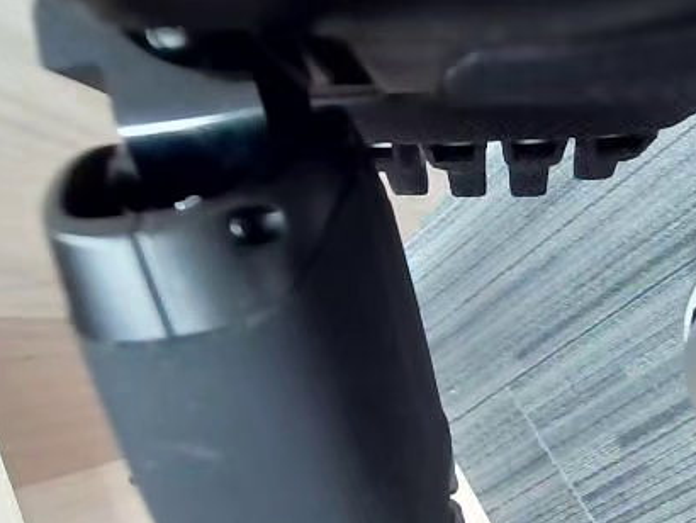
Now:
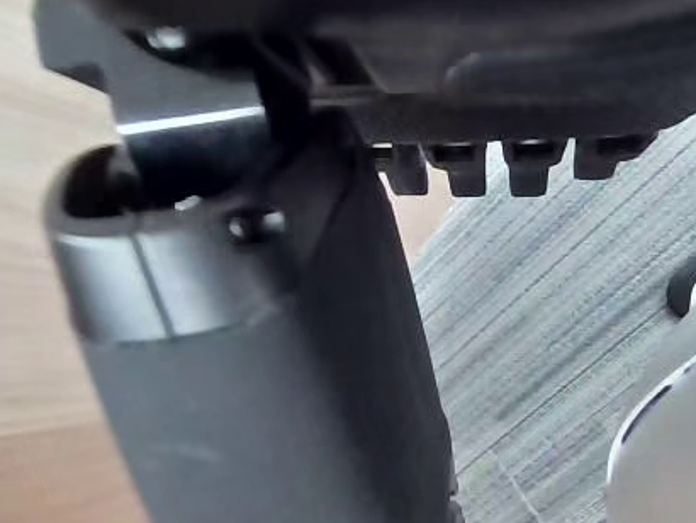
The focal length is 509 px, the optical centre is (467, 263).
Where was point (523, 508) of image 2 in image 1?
[536, 444]
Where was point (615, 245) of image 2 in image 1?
[654, 189]
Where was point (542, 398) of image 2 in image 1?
[564, 339]
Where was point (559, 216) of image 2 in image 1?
hidden
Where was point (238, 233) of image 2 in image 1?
on the gripper
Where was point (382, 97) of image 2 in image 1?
on the gripper
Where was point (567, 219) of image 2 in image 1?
hidden
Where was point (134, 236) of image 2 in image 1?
on the gripper
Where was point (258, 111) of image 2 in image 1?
on the gripper
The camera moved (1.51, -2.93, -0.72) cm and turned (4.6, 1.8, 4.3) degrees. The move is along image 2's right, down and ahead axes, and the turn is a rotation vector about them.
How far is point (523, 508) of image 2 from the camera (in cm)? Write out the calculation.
In image 1: (536, 444)
Lens distortion: small
Corrected for the turn = (536, 444) rotated by (-4.6, -1.8, -4.3) degrees = (537, 485)
Parallax in y = 485 - 508 = -23 px
Pixels from centre = 485 - 263 = 222 px
Depth = (focal length * move down - pixels from centre * move ahead) / parallax = (509 * (-2.93) - 222 * (-0.72)) / (-23) = (-1491.37 - (-159.84)) / (-23) = -1331.53 / (-23) = 57.9 cm
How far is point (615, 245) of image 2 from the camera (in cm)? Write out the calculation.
In image 1: (654, 189)
Lens distortion: small
Corrected for the turn = (654, 189) rotated by (-4.6, -1.8, -4.3) degrees = (630, 218)
Parallax in y = 218 - 245 = -27 px
Pixels from centre = 218 - 263 = -45 px
Depth = (focal length * move down - pixels from centre * move ahead) / parallax = (509 * (-2.93) - (-45) * (-0.72)) / (-27) = (-1491.37 - 32.4) / (-27) = -1523.77 / (-27) = 56.4 cm
